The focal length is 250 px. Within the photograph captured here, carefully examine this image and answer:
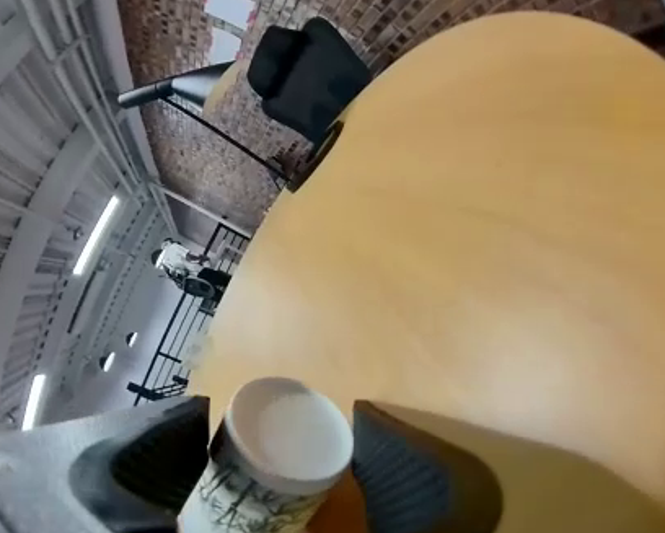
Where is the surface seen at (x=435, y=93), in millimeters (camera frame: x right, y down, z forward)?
(125, -195, 252)

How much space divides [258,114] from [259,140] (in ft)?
1.148

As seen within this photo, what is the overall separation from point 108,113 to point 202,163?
1377 millimetres

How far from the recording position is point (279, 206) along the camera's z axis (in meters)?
0.746

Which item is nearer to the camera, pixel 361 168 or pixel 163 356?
pixel 361 168

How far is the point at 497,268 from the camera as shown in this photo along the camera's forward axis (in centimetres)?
12.2

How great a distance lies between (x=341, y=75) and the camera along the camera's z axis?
916 mm

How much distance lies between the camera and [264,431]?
0.072 m

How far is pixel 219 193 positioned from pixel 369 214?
4.076 meters

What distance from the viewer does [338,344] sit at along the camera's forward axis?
196 millimetres

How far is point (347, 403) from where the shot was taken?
0.153 m

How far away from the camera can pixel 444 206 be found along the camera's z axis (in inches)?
6.86

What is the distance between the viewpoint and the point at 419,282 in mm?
162

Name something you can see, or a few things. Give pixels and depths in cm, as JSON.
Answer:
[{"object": "cup", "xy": [266, 493], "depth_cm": 6.1}]

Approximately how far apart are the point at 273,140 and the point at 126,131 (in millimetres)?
2334

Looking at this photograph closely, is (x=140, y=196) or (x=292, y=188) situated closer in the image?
(x=292, y=188)

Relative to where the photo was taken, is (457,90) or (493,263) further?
(457,90)

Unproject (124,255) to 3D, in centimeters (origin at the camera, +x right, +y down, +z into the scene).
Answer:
(-421.9, -29.1, 392.7)
